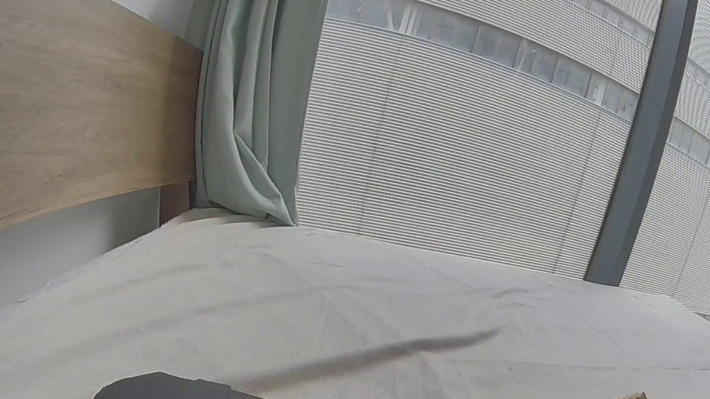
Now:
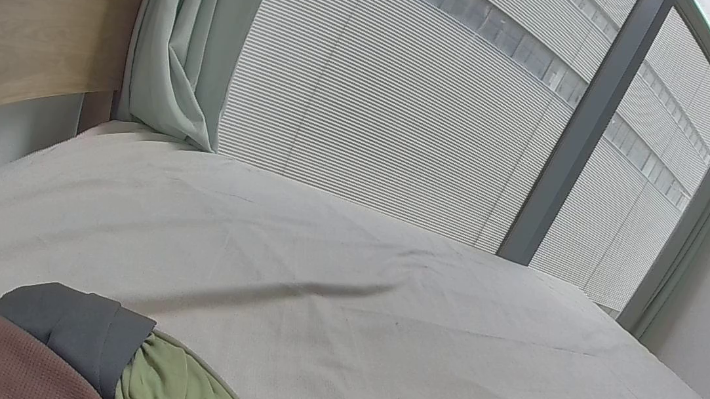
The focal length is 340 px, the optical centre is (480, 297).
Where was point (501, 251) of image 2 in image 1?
[588, 276]
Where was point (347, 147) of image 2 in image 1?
[421, 199]
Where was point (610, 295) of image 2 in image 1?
[706, 301]
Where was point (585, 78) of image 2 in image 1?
[630, 87]
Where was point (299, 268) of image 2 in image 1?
[402, 326]
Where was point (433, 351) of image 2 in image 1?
[553, 393]
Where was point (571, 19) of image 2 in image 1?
[599, 32]
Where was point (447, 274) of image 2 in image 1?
[546, 309]
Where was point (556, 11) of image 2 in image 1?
[591, 24]
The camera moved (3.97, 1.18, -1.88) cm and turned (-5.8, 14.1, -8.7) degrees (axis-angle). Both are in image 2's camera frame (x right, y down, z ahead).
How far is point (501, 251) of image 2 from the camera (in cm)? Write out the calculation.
In image 1: (588, 276)
Lens distortion: small
Without the rotation = (588, 276) rotated by (5.8, -14.1, 8.7) degrees = (506, 253)
Parallax in x = 506 − 501 = 5 px, too small to triangulate
Depth by eye ≈ 156.9 cm
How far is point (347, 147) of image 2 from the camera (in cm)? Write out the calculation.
In image 1: (421, 199)
Lens distortion: too large to triangulate
Depth by eye ≈ 101.8 cm
